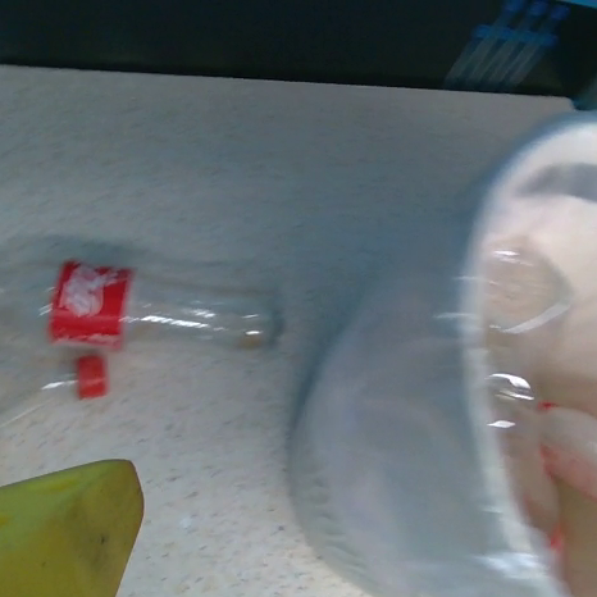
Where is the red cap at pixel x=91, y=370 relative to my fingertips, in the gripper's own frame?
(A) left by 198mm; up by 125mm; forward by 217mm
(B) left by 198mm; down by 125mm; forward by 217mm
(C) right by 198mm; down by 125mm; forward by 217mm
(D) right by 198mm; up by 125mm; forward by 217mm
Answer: B
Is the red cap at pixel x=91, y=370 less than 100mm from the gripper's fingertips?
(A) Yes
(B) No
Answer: B
